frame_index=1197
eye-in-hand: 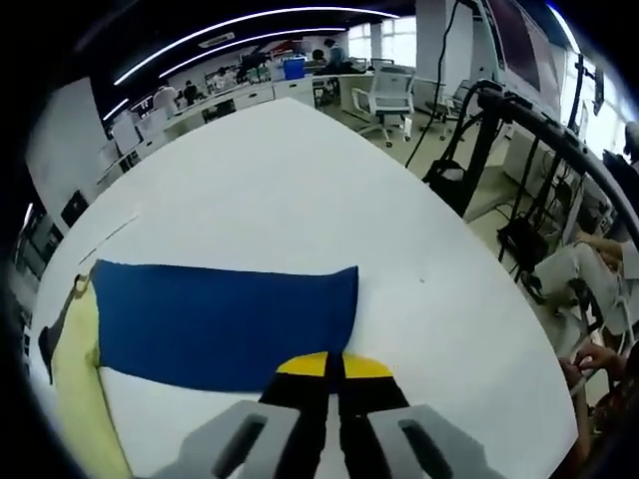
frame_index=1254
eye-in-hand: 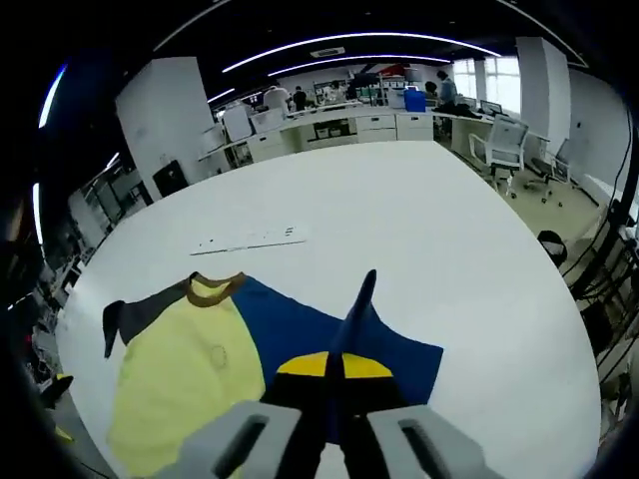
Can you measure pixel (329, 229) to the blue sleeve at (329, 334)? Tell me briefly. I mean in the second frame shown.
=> About 8.1 inches, straight-line.
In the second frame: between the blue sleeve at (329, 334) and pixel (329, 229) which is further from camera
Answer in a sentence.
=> Pixel (329, 229) sits farther back.
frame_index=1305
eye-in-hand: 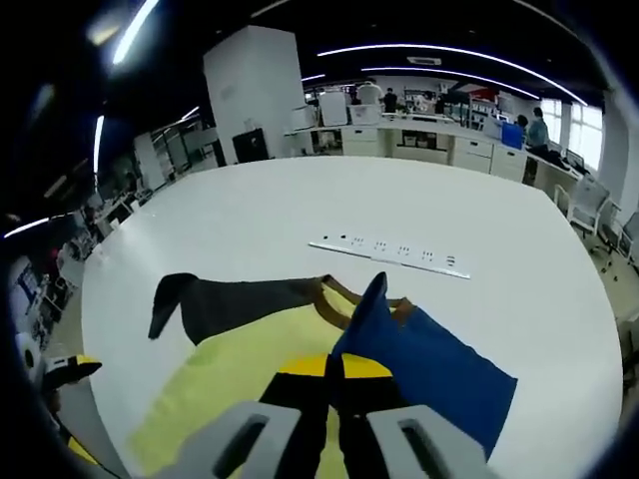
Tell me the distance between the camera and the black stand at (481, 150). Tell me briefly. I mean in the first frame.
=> 13.1 inches from the camera.
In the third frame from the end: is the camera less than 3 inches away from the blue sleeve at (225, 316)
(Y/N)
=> N.
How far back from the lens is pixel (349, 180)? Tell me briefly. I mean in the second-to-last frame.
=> Estimated at 20.4 inches.
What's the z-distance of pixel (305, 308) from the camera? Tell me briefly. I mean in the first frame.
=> 5.5 inches.
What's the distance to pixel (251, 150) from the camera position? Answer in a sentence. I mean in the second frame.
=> I'd estimate 74.9 inches.
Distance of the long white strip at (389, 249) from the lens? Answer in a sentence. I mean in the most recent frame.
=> It's about 13.9 inches away.
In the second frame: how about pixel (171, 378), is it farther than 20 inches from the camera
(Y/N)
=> N.
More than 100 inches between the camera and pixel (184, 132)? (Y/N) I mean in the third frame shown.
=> Y.
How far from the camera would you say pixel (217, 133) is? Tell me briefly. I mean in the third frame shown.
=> Roughly 92.0 inches from the viewpoint.
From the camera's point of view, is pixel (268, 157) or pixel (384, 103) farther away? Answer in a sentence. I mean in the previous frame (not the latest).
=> Pixel (384, 103) is deeper.
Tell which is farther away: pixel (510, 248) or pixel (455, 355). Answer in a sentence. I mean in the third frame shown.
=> Pixel (510, 248) is further.
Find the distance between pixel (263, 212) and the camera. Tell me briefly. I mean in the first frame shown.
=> 9.1 inches or so.
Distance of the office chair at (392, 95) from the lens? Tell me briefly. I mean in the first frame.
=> Estimated at 61.6 inches.
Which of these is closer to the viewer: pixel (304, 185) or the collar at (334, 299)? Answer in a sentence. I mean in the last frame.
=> The collar at (334, 299) is closest.
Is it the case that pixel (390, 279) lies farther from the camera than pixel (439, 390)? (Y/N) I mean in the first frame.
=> Y.
